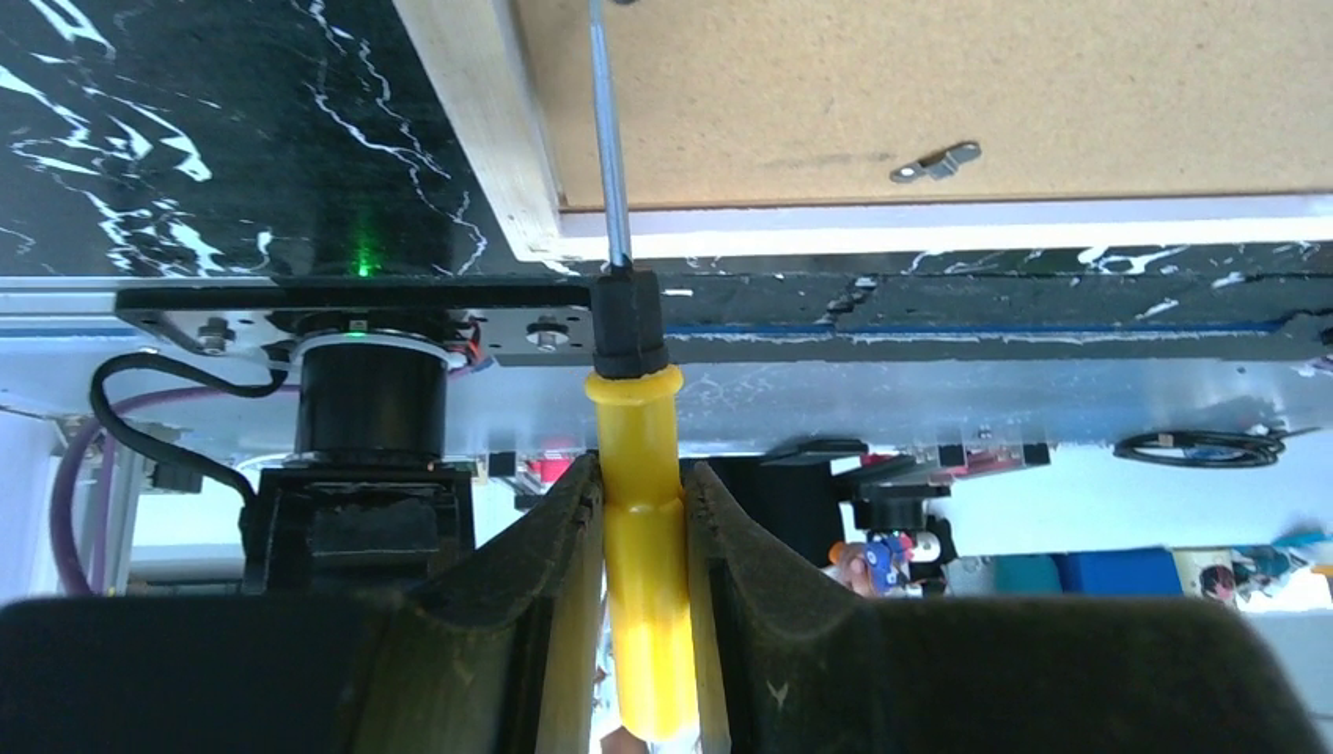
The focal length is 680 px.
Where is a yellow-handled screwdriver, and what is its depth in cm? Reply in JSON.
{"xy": [635, 380], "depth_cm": 12.5}
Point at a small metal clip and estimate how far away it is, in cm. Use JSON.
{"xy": [937, 165], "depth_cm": 17.1}
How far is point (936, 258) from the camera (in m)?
0.261
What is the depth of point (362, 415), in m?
0.276
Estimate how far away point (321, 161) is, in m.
0.183
